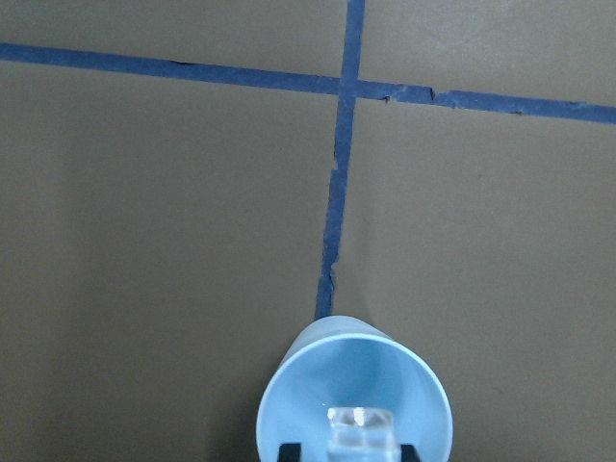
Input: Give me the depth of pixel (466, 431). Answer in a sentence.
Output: Pixel (466, 431) is at a depth of 25.7 cm.
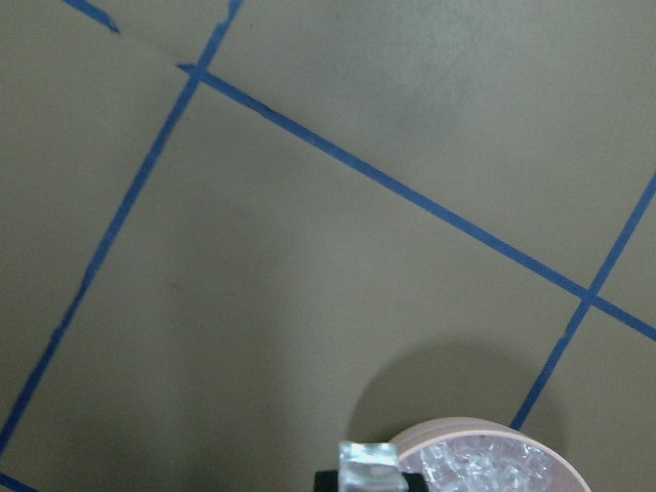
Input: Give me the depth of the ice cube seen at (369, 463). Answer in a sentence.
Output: The ice cube seen at (369, 463) is at a depth of 15.5 cm.
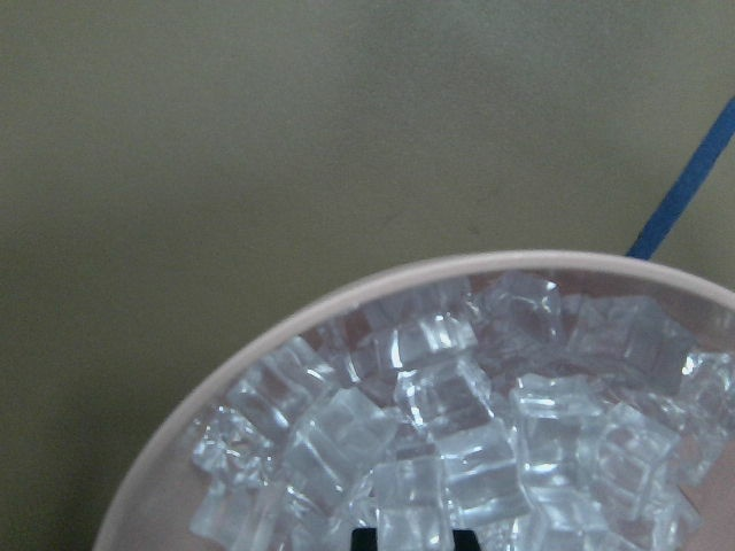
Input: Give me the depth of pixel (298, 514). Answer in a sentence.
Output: Pixel (298, 514) is at a depth of 17.2 cm.
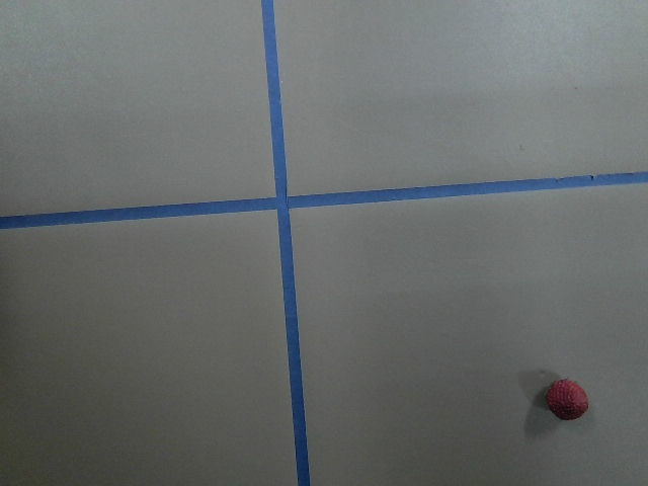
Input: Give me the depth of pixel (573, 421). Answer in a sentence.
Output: Pixel (573, 421) is at a depth of 39.3 cm.
